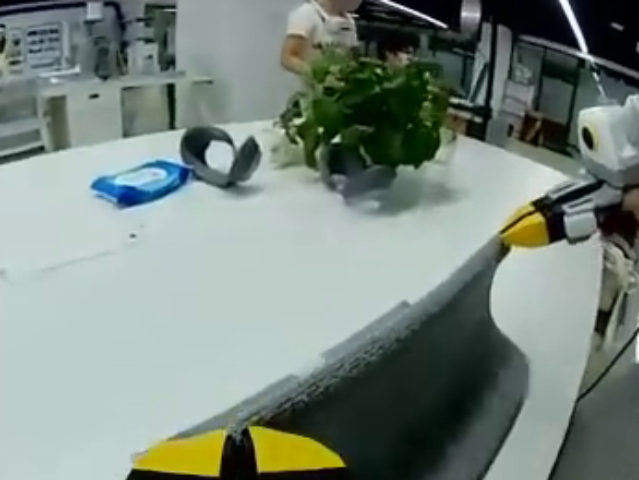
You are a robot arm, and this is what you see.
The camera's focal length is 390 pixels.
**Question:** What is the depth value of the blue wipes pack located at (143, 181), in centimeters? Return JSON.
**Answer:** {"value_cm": 65.4}

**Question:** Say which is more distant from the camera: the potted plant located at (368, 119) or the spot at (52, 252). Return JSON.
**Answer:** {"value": "potted plant located at (368, 119)"}

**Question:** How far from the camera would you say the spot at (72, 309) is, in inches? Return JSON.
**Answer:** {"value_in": 14.3}

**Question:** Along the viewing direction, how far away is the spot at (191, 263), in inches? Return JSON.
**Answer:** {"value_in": 19.2}

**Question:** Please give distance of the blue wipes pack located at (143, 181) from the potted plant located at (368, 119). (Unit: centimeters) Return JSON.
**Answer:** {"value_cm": 45.2}

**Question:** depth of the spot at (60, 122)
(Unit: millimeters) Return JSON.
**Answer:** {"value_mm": 2194}

